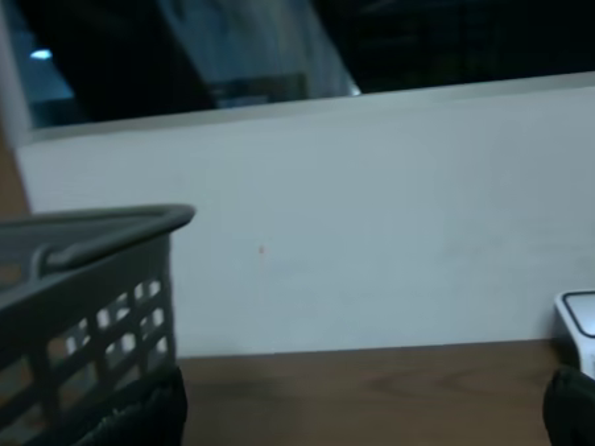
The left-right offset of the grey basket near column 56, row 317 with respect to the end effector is 141mm to the left.
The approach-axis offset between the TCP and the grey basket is 90mm.
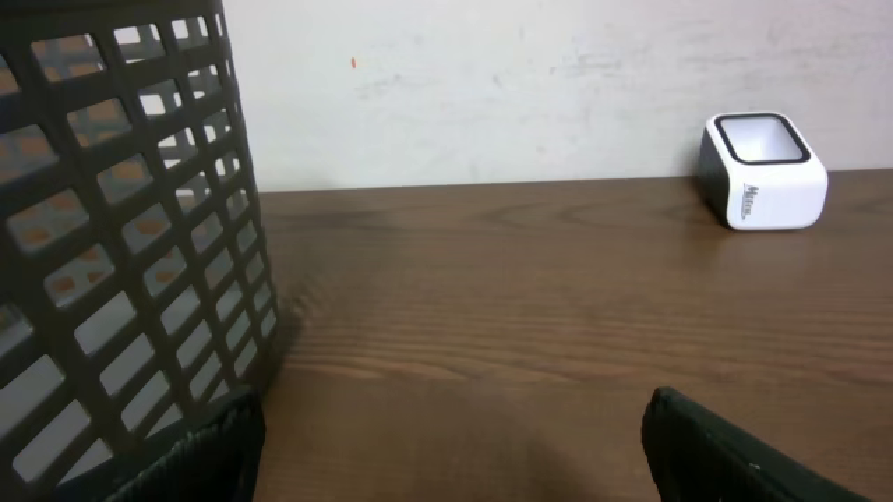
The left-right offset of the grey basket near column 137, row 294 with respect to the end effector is 129mm to the left.
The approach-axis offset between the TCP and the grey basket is 89mm.
